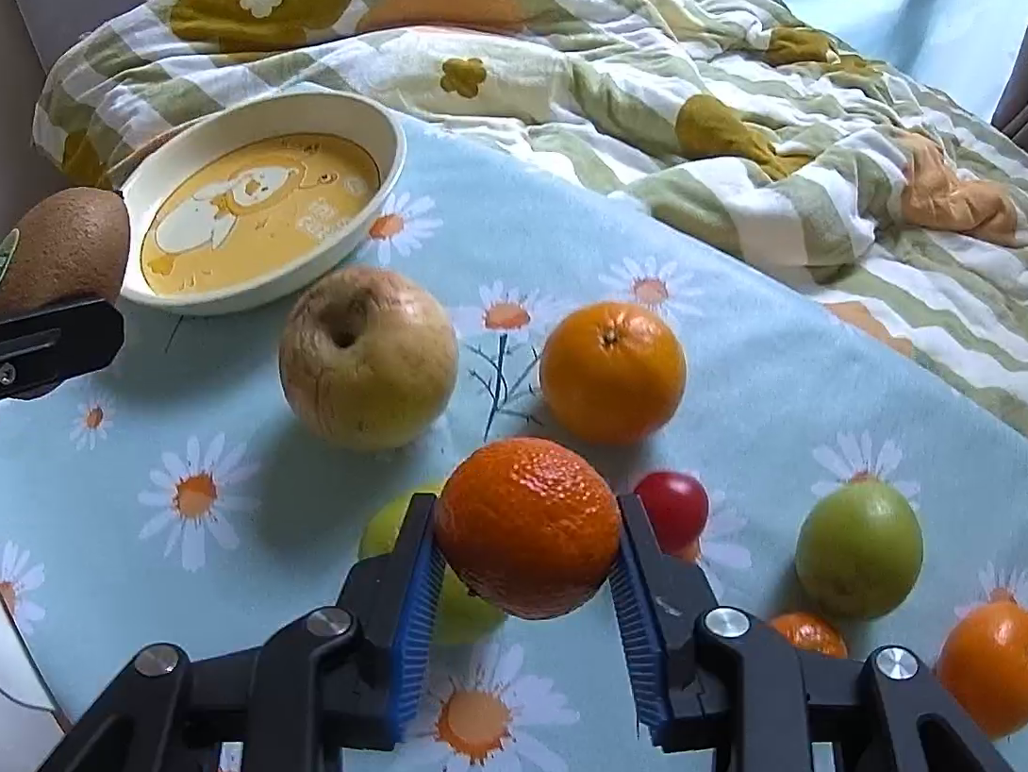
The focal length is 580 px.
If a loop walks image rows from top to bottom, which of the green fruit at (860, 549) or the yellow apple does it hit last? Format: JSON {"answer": "the green fruit"}
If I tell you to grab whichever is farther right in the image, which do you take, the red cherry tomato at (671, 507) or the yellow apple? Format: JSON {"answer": "the red cherry tomato"}
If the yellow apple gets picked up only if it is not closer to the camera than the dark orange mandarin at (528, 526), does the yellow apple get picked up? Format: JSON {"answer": "yes"}
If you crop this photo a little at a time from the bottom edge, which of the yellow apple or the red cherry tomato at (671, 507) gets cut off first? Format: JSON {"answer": "the red cherry tomato"}
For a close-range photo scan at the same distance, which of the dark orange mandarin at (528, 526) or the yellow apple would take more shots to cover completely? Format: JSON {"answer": "the yellow apple"}
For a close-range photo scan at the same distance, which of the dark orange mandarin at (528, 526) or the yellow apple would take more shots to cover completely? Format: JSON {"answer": "the yellow apple"}
